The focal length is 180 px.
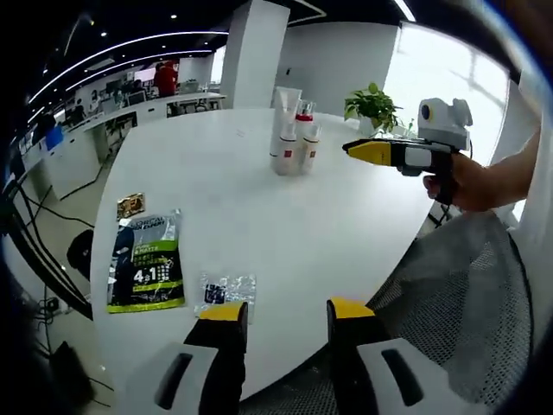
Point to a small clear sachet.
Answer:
(223, 290)

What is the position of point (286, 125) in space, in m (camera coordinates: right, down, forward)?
(0.003, -0.185, 0.331)

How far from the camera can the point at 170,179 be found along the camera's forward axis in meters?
0.320

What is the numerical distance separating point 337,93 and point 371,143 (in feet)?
9.566

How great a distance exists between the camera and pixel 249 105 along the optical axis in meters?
2.437

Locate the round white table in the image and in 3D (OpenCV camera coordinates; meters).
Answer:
(259, 216), at (-0.040, -0.004, 0.282)

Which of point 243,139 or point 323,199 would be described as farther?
point 243,139

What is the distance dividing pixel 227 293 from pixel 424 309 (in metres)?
0.231

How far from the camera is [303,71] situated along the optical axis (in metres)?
2.470

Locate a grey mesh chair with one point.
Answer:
[449, 294]

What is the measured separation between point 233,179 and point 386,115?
108.9 cm

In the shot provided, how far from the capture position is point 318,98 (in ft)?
8.357

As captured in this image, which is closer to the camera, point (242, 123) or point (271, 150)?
point (271, 150)

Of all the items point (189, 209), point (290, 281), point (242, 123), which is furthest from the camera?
point (242, 123)

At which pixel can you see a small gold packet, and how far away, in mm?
(130, 205), 246 mm

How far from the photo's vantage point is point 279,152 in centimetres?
36.5

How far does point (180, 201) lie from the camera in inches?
10.89

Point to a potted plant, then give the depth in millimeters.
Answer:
[373, 104], 870 millimeters

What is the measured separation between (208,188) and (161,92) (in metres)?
4.128

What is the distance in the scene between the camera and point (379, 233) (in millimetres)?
302

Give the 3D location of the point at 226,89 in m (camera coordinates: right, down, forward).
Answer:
(-0.920, -2.042, 2.244)

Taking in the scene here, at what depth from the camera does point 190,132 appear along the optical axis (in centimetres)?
55.0
